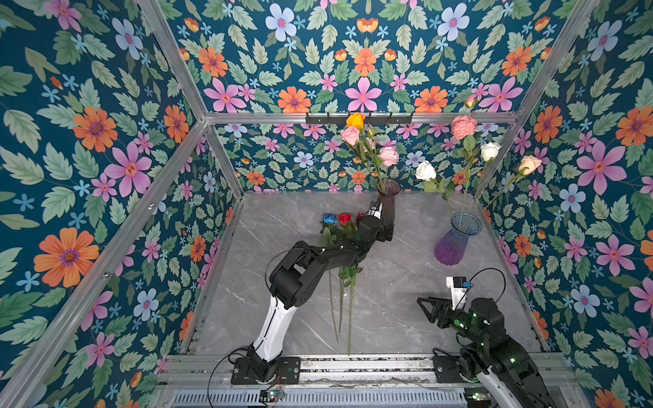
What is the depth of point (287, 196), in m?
1.214
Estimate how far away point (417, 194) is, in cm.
121.7
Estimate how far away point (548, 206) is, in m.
0.837
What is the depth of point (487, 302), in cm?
60.3
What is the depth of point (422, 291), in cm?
91.3
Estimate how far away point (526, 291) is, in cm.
93.9
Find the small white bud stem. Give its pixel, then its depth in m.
(489, 150), 0.747 m
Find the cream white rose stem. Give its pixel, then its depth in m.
(529, 163), 0.718 m
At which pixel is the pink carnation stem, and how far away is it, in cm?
(465, 129), 75.8 cm
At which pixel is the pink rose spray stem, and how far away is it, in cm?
(351, 136), 80.4 cm
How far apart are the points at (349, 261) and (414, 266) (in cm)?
36.9
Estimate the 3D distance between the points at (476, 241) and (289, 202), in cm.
85.1
